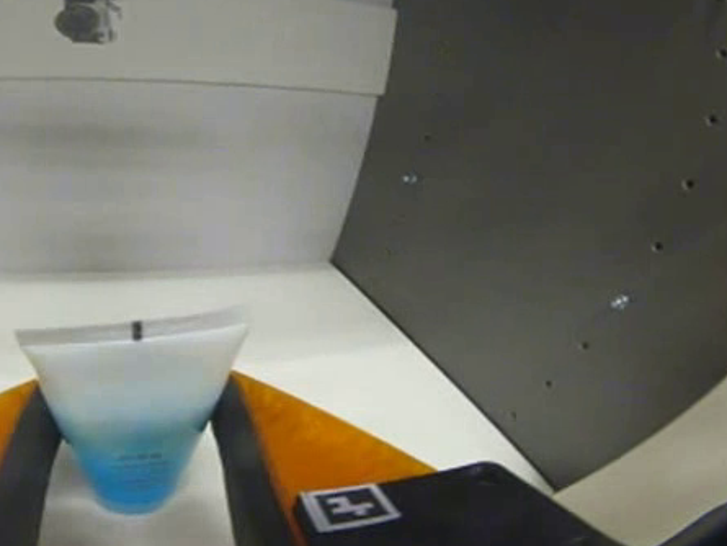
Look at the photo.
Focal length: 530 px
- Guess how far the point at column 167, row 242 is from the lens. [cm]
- Around 30.4 centimetres
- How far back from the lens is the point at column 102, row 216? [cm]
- Around 27.3 centimetres
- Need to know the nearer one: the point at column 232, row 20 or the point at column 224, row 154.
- The point at column 232, row 20
